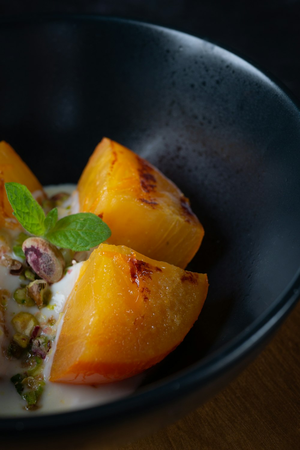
The estimated width of the green mint leaf at (79, 231) is 12 mm.
Based on the photo, the length of the green mint leaf at (79, 231) is estimated at 21 mm.
When the mint sprig at (52, 228) and the roasted peach wedge at (124, 316) are compared by distance to the camera, the closer is the roasted peach wedge.
For the roasted peach wedge at (124, 316), the width is 36 mm.
Measured across, the whole pistachio nut comes to 11 mm.
